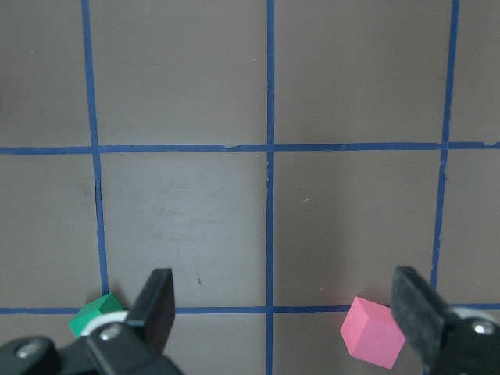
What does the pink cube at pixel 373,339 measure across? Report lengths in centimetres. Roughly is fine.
8 cm
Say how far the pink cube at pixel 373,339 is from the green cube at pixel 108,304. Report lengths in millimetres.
360 mm
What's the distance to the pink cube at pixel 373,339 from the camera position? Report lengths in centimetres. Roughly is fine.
47 cm
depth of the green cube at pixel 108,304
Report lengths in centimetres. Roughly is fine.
51 cm
